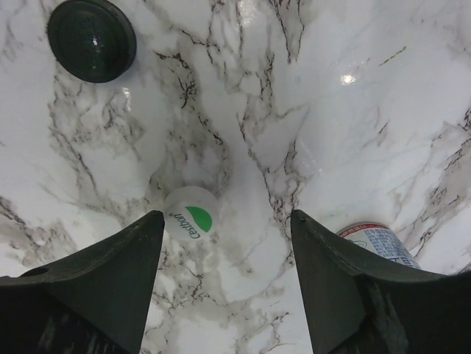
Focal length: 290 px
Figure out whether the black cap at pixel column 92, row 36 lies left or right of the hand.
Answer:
left
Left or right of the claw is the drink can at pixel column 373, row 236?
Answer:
right
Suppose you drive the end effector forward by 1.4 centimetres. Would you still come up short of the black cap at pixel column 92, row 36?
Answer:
yes
